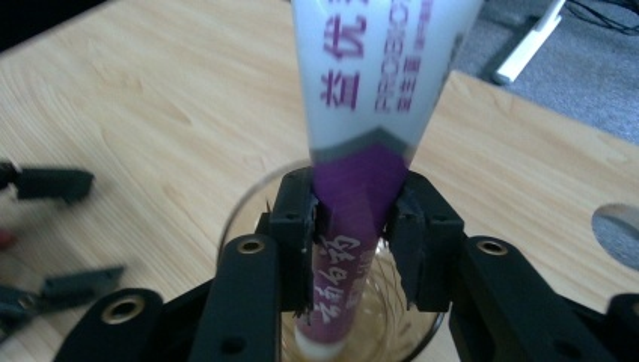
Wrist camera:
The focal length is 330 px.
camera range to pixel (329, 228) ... 9 cm
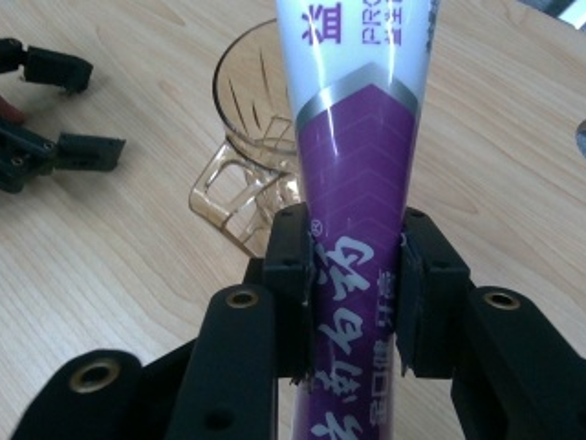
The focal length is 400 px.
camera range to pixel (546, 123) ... 27 cm
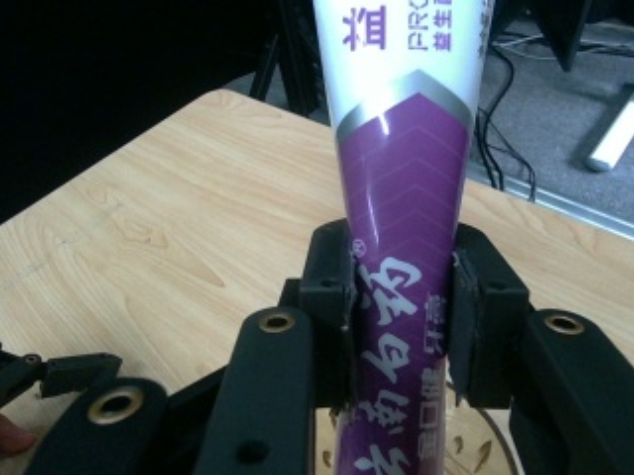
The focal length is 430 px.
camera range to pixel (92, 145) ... 102 cm
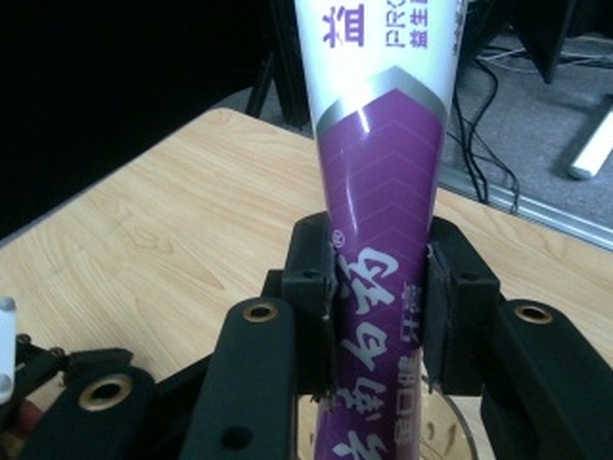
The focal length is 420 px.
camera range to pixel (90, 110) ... 100 cm
